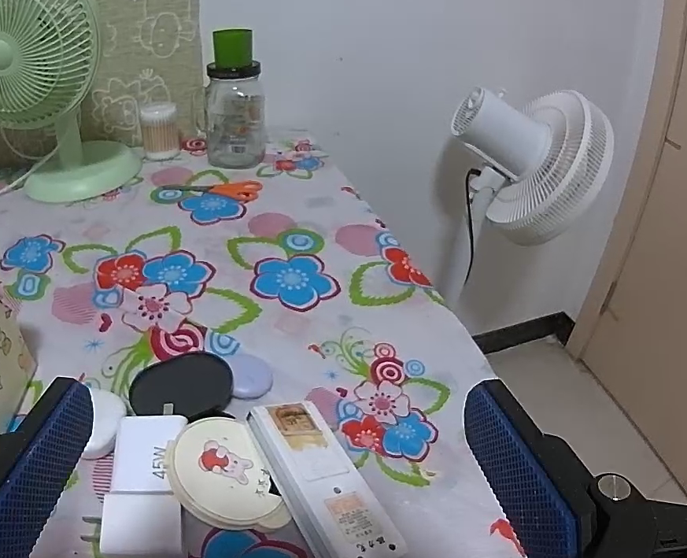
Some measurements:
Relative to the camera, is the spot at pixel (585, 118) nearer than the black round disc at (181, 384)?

no

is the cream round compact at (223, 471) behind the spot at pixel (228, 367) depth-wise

no

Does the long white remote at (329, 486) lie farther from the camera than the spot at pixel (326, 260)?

no

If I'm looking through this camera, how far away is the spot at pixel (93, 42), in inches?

16.6 in

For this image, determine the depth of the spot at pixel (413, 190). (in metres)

0.947 m

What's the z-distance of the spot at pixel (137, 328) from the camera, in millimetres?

373 mm

